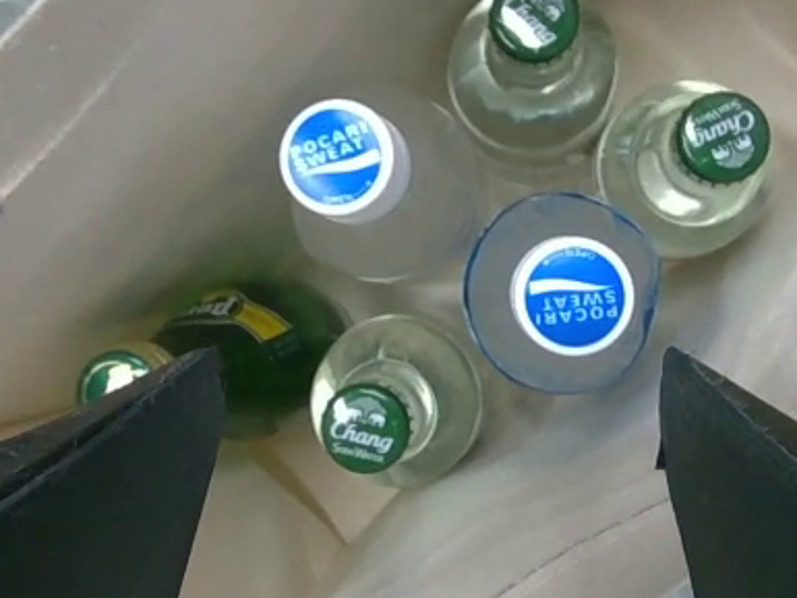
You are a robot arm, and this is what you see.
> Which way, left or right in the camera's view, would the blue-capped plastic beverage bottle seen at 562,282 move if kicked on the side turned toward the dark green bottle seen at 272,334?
right
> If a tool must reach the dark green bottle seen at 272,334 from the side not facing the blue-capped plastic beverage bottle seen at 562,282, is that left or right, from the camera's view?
left
